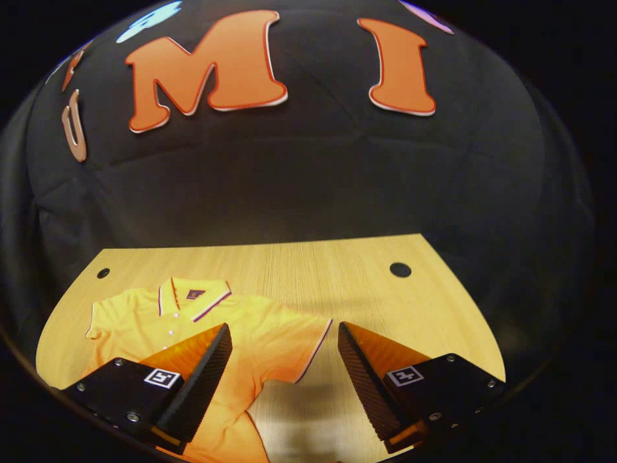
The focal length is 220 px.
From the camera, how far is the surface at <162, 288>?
Looks like 0.371 metres.
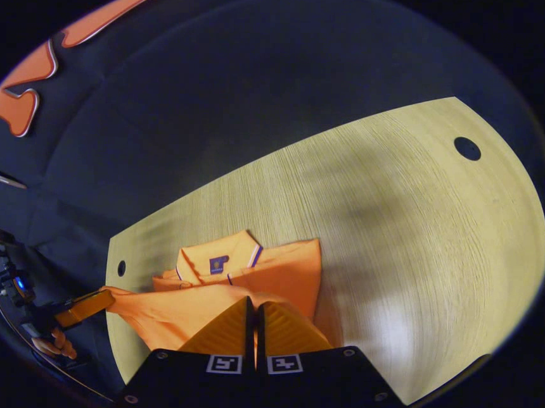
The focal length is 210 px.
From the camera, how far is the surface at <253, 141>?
Looks like 0.335 metres.
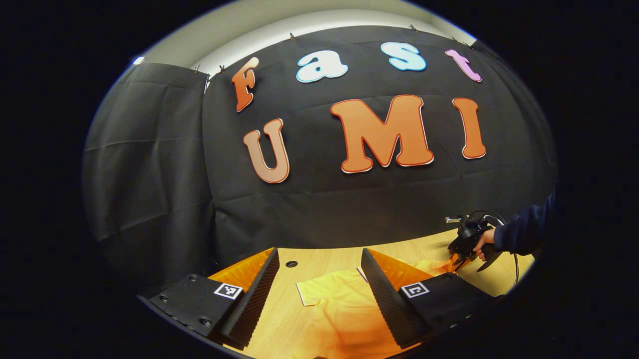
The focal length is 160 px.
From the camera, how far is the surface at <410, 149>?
Looks like 0.547 metres.
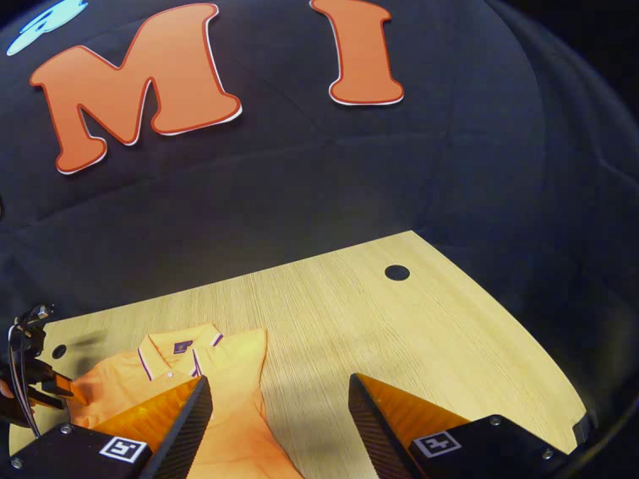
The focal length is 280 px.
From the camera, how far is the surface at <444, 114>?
Looks like 0.493 metres.
